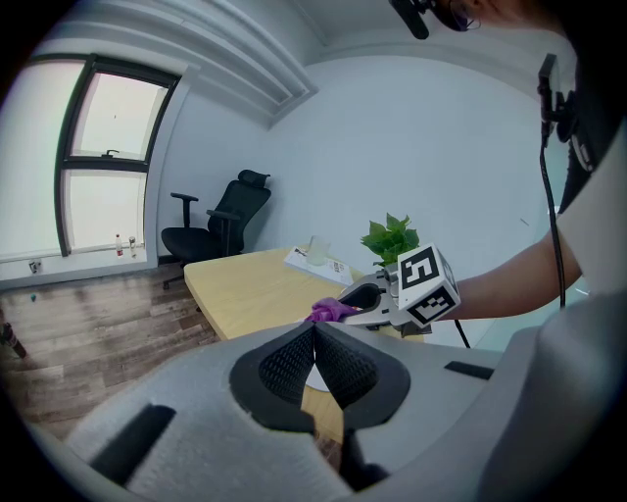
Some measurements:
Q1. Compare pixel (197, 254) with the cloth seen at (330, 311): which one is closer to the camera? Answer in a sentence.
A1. Comparing pixel (197, 254) with the cloth seen at (330, 311), the nearer to the camera is the cloth seen at (330, 311).

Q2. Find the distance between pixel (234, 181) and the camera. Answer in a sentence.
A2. Pixel (234, 181) appears at a camera distance of 133.5cm.

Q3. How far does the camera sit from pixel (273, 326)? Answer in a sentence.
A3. The distance from the camera to pixel (273, 326) is 26.0cm.

